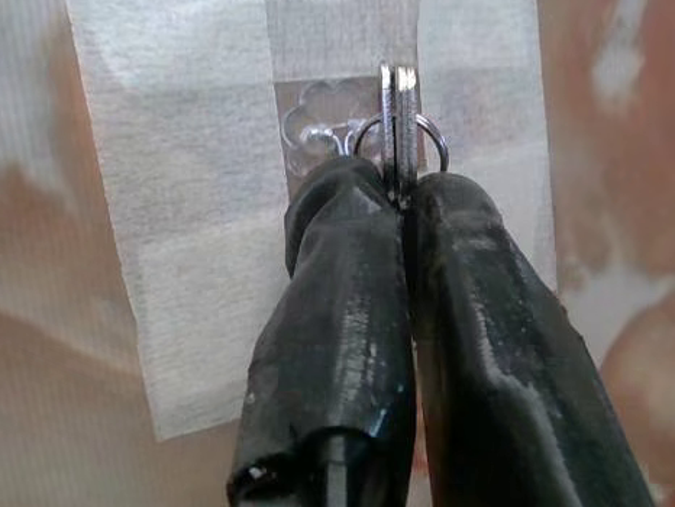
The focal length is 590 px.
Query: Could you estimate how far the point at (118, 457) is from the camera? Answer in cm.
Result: 12.0cm.
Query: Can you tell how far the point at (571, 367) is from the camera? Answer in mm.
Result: 61mm.
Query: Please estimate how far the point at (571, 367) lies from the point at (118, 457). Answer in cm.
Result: 9.5cm.
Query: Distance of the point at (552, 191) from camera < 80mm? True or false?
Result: False.
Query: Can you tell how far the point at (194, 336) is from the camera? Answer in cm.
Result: 11.9cm.
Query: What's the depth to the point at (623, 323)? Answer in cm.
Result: 16.4cm.
